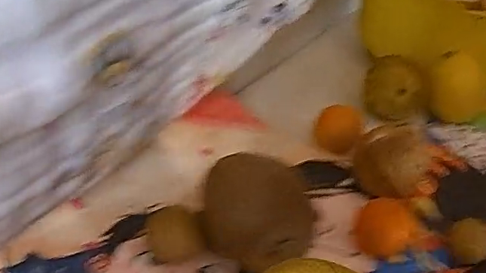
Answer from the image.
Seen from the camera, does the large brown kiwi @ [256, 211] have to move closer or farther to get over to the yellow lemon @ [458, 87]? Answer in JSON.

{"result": "farther"}

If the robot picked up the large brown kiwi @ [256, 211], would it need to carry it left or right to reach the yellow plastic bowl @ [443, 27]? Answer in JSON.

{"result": "right"}

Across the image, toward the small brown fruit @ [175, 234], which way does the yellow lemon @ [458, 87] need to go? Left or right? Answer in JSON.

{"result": "left"}

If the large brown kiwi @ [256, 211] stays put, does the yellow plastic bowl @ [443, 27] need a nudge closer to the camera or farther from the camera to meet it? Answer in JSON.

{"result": "closer"}

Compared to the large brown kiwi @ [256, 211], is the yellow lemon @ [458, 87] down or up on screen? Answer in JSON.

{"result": "up"}

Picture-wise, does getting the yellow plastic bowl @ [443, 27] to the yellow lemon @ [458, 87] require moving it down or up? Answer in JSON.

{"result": "down"}

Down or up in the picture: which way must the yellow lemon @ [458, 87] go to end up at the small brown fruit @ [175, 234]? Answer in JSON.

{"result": "down"}

